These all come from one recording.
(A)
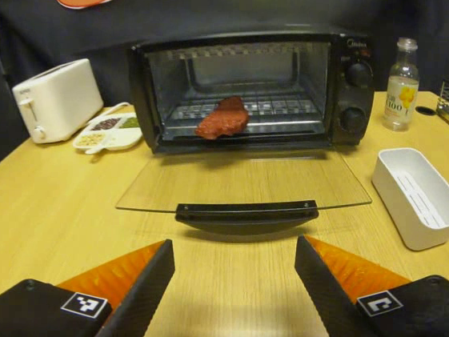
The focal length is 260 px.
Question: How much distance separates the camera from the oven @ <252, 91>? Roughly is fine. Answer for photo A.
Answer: 50cm

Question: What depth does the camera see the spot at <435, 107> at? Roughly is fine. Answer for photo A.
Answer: 46cm

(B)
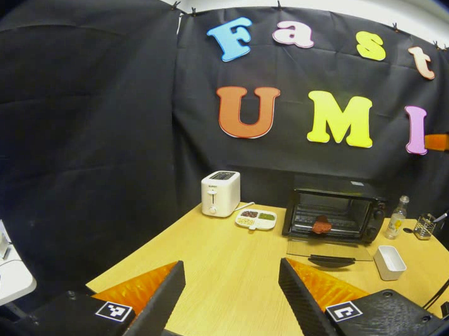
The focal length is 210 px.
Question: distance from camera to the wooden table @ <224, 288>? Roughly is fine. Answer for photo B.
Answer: 38cm

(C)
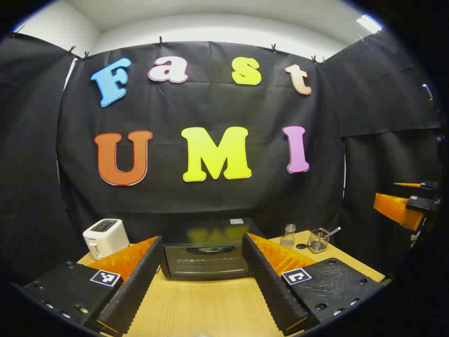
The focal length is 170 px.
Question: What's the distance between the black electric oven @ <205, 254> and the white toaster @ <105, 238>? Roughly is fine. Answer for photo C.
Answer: 38cm

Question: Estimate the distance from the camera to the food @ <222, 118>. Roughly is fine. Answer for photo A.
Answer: 37cm

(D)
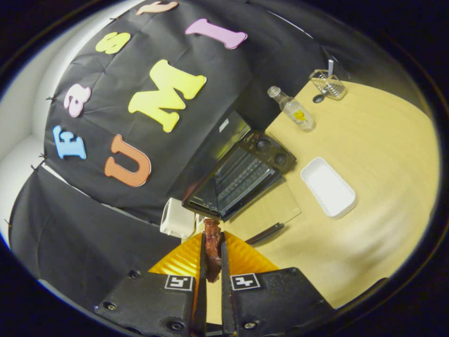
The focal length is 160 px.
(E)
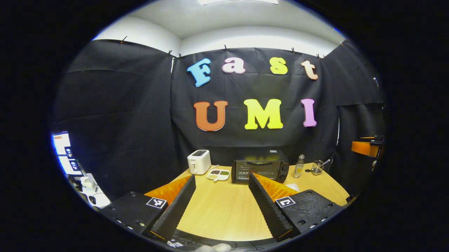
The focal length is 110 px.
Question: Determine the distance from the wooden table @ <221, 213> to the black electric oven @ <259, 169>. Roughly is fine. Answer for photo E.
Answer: 34cm

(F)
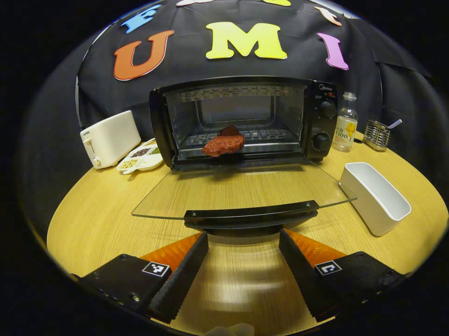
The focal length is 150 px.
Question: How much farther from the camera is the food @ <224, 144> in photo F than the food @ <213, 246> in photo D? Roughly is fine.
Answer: 16cm

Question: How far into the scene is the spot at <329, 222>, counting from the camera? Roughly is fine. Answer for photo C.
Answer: 88cm

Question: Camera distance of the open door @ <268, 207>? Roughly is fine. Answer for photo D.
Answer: 44cm

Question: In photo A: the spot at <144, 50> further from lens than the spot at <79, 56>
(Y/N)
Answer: N

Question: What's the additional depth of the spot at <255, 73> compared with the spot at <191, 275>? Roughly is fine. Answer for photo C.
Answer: 41cm

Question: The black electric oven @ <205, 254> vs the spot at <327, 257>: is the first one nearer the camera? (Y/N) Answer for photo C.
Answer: Y

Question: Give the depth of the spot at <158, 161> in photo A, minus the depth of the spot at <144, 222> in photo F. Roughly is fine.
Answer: 21cm

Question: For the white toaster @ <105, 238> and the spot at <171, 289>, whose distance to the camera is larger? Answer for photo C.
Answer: The white toaster @ <105, 238>

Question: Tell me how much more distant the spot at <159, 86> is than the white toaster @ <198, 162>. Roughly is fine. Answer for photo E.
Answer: 12cm

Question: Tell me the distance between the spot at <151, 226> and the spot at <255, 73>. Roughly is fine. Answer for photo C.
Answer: 111cm

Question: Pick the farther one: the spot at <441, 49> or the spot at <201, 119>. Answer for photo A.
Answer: The spot at <441, 49>

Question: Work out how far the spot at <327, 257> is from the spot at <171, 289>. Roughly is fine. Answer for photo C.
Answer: 60cm

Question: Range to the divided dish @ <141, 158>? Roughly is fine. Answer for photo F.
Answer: 37cm

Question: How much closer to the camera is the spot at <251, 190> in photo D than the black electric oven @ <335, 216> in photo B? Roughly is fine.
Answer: 19cm

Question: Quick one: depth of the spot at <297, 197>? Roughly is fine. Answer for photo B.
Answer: 58cm

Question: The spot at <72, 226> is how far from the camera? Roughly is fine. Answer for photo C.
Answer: 55cm

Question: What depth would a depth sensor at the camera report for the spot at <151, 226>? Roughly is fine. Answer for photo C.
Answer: 70cm

